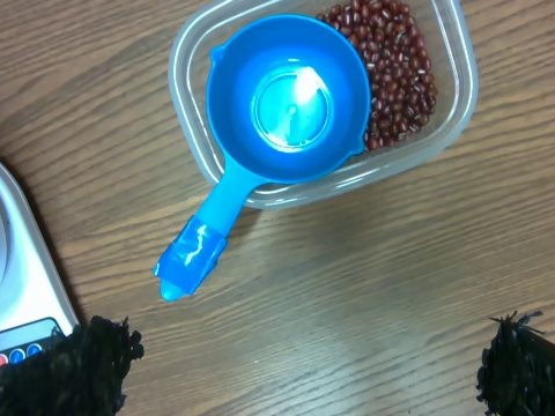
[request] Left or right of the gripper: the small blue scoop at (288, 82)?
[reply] left
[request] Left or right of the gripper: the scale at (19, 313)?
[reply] left
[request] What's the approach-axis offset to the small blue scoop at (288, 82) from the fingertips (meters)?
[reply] 0.160 meters
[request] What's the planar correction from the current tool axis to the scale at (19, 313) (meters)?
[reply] left by 0.217 meters; down by 0.115 meters
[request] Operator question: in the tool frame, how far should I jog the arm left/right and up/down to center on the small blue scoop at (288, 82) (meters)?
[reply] left by 0.015 meters; up by 0.046 meters
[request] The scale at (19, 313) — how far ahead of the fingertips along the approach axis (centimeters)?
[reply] 14.3 centimeters
